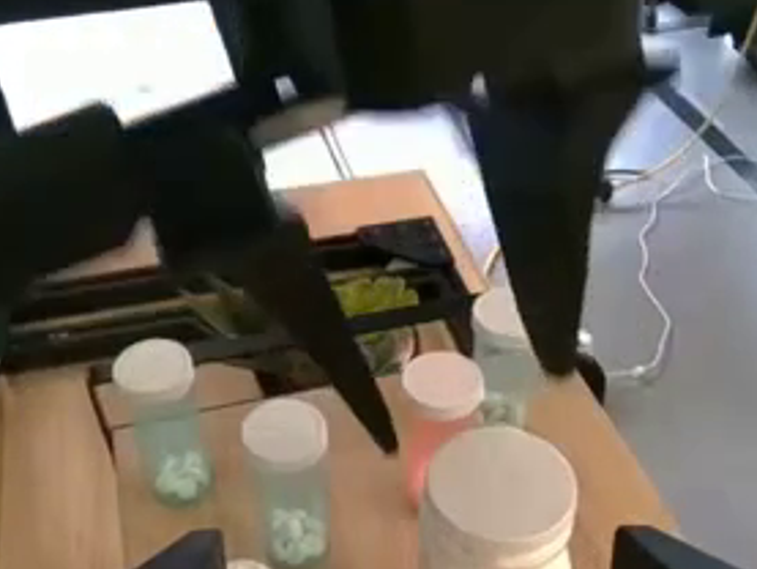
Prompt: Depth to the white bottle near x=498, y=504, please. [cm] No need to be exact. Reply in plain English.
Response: Relative to the camera, the white bottle near x=498, y=504 sits at a depth of 22 cm.

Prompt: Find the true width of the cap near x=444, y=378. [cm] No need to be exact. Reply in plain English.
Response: The true width of the cap near x=444, y=378 is 3 cm.

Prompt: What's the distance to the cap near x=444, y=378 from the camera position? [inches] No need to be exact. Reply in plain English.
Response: The depth of the cap near x=444, y=378 is 12 in.

